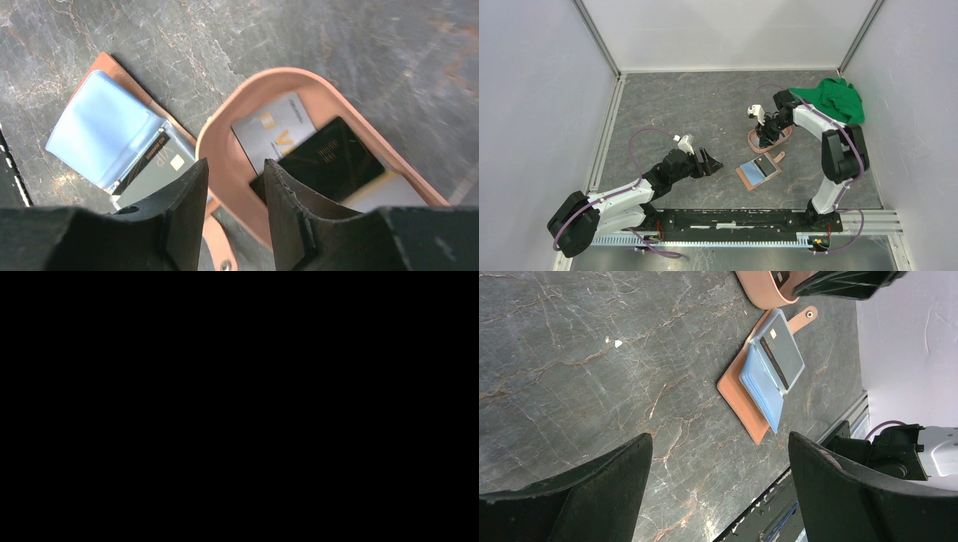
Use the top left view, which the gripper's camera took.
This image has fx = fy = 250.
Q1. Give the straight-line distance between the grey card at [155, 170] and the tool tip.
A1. Approx. 3.3 inches

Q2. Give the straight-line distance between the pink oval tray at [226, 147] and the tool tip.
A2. Approx. 1.7 inches

